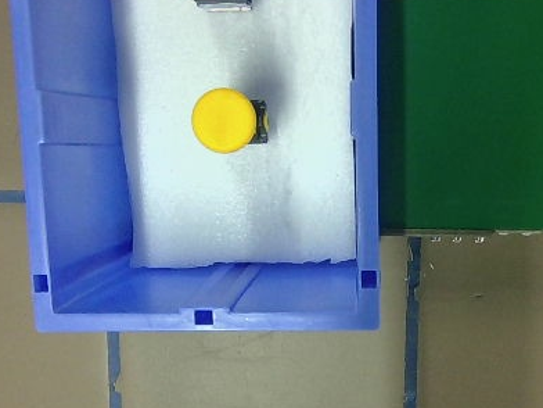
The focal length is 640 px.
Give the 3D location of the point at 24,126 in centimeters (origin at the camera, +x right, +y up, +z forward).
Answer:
(-14.0, 4.3, 37.8)

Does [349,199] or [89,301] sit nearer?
[89,301]

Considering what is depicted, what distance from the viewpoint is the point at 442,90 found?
404 mm

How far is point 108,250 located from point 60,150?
8.9 cm

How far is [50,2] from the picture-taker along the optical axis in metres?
0.40

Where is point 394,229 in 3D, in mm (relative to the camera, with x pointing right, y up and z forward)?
(80, -17, 416)

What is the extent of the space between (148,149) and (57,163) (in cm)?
8.7

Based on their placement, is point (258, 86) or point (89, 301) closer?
point (89, 301)

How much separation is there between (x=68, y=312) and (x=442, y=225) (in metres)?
0.24

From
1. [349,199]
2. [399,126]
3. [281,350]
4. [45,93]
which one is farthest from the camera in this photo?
[281,350]

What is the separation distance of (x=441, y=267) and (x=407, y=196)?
3.99 inches

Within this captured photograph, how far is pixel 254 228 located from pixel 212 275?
0.05 m

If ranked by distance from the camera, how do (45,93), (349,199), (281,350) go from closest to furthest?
(45,93), (349,199), (281,350)

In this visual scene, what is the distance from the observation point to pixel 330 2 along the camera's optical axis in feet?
1.46

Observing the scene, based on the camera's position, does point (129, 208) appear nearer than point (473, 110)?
No

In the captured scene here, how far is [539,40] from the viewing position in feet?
1.29

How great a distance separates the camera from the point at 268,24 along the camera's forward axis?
17.80 inches

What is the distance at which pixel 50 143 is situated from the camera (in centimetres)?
38.6

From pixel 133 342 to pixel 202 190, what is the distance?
0.15 meters

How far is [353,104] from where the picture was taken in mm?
347

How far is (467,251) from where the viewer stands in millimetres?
483

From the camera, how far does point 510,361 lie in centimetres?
48.8

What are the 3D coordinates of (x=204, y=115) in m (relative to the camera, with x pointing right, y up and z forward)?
(-0.039, 0.052, 0.386)
